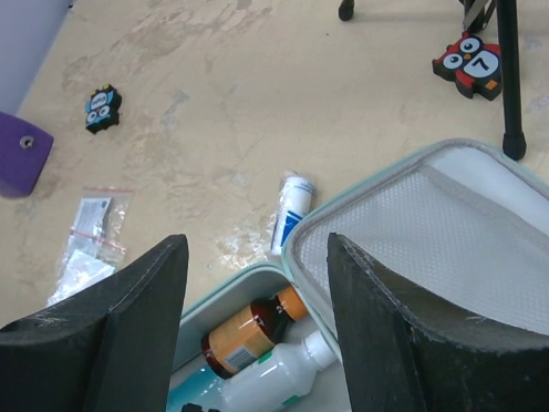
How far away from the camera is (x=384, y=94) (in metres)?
0.470

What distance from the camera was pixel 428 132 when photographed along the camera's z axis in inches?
17.14

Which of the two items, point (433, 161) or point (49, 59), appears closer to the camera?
point (433, 161)

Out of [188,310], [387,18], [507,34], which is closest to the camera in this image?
[507,34]

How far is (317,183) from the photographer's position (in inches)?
18.20

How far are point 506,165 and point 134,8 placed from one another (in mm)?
631

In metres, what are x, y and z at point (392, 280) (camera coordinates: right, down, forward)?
(0.027, 0.017, 0.101)

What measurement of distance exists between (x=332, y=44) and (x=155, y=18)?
1.070 ft

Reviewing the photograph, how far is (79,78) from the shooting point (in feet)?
2.315

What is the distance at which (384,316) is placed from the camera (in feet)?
0.271

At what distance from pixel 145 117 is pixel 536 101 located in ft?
1.541

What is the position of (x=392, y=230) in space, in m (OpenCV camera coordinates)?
(0.093, 0.020, 0.350)

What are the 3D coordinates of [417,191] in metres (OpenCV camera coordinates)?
(0.120, -0.013, 0.368)

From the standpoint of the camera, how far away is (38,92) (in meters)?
0.740

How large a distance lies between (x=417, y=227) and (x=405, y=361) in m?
0.293

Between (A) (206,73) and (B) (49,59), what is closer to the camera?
(A) (206,73)

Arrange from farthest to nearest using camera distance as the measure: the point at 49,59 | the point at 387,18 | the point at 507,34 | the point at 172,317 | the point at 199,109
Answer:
the point at 49,59 → the point at 199,109 → the point at 387,18 → the point at 507,34 → the point at 172,317

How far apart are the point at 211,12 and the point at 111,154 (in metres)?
0.257

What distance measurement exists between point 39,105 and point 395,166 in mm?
627

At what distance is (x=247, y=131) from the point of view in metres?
0.525

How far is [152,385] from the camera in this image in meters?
0.103

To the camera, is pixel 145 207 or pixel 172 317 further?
pixel 145 207

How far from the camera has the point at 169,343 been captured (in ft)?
0.395
